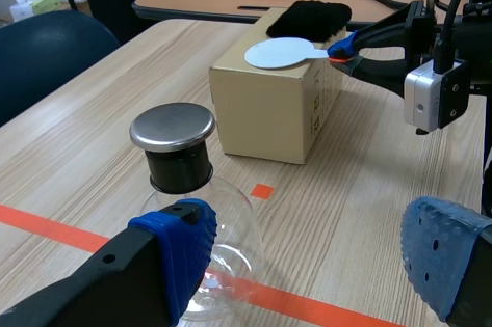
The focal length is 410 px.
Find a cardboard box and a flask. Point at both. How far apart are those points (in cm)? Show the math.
Cardboard box: pixel (272, 111), depth ≈ 41.1 cm
Flask: pixel (171, 132), depth ≈ 23.0 cm
Difference across the image ≈ 7.5 cm
Depth difference = 41.1 - 23.0 = 18.1 cm
Straight-line distance = sqrt(difference across the image^2 + depth difference^2) = sqrt(7.5^2 + 18.1^2) = 19.6 cm
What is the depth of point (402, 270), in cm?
33.7
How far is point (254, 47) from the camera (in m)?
0.428
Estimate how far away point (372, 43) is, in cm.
35.2
